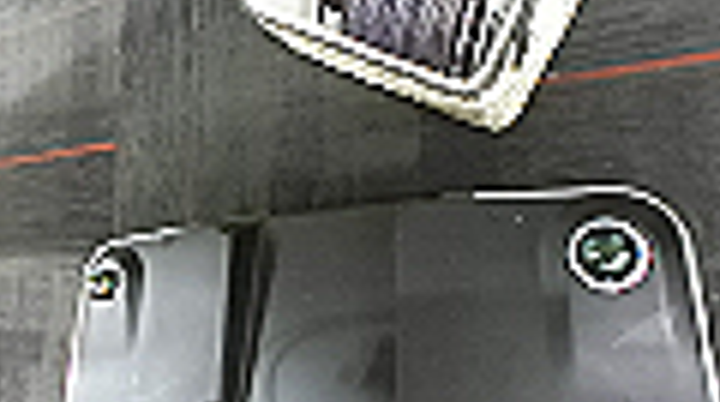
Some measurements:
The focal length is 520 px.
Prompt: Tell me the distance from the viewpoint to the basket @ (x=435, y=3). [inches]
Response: The basket @ (x=435, y=3) sits about 25.7 inches away.

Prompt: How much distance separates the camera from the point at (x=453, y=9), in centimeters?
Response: 64.3 centimeters or so.

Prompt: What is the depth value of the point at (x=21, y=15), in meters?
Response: The point at (x=21, y=15) sits about 1.204 meters away.

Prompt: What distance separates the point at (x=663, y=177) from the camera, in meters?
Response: Somewhere near 0.640 meters.

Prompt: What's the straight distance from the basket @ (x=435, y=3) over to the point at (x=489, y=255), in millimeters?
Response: About 358 millimeters, straight-line.

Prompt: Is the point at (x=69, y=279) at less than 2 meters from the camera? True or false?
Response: true

